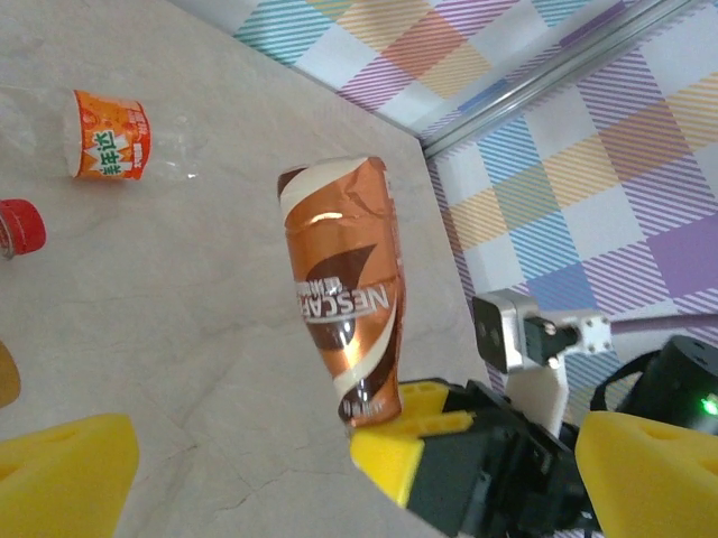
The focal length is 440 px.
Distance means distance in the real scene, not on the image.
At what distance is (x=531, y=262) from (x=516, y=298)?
0.50 m

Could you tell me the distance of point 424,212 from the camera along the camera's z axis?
698 millimetres

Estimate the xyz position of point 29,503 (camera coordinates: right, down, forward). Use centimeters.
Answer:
(-4.7, 3.4, 6.4)

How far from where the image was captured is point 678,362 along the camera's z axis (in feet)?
0.74

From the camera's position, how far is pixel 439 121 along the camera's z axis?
77.2cm

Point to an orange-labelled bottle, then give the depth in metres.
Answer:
(110, 135), 0.279 metres

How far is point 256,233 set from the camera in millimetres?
416

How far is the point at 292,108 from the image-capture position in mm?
532

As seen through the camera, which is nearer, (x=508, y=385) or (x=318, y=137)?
(x=508, y=385)

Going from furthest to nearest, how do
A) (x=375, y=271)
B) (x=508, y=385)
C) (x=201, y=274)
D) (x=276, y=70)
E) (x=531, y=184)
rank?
1. (x=531, y=184)
2. (x=276, y=70)
3. (x=201, y=274)
4. (x=508, y=385)
5. (x=375, y=271)

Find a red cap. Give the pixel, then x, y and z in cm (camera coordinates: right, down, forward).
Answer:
[20,224], at (-17.6, -2.4, 23.2)

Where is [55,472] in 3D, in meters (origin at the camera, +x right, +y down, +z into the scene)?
(-0.047, 0.032, 0.069)

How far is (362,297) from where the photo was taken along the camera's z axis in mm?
211

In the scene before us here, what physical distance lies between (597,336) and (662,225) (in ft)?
1.59

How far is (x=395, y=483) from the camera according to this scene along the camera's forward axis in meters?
0.21

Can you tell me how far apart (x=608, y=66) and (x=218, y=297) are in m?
0.66

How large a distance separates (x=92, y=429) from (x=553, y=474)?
206 millimetres

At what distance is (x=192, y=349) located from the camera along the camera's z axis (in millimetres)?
327

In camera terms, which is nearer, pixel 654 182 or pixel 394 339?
pixel 394 339
